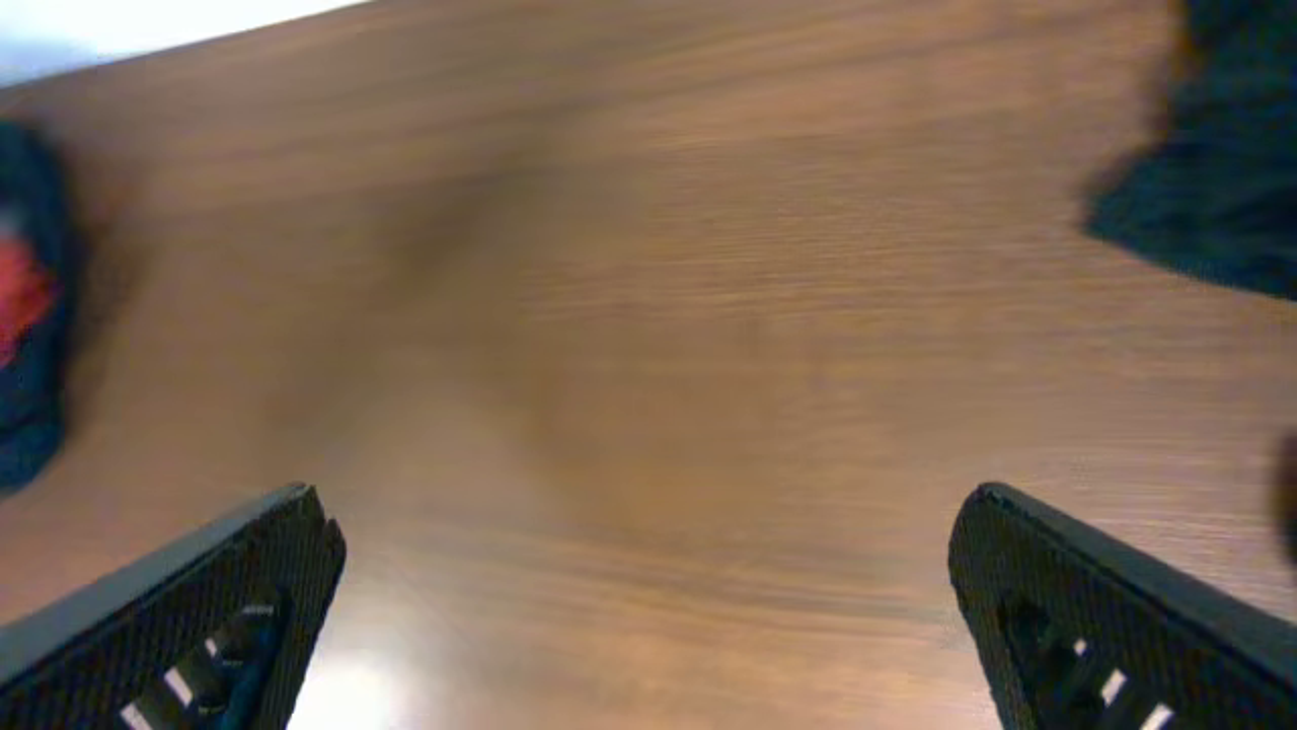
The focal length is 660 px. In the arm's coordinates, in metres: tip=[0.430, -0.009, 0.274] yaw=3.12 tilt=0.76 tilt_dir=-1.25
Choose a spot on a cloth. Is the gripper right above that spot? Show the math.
Cloth: at (1200, 205)
Going straight down, the gripper lands at: (800, 564)
Error right in the picture ≈ 0.199 m
Error up in the picture ≈ 0.168 m
Picture right, in the arm's axes = (cos(yaw), sin(yaw)) = (cos(3.12), sin(3.12)) = (-1.000, 0.022)
Picture up, in the arm's axes = (-sin(yaw), cos(yaw)) = (-0.022, -1.000)
Move = error right · picture right + error up · picture up = 0.199 · (-1.000, 0.022) + 0.168 · (-0.022, -1.000) = (-0.203, -0.164) m
Goal = tip + move = (0.430, -0.009) + (-0.203, -0.164) = (0.227, -0.173) m
Length of the move = √((-0.203)² + (-0.164)²) = 0.261 m
Lined up (within 0.02 m)? 0.261 ≥ 0.02, so no
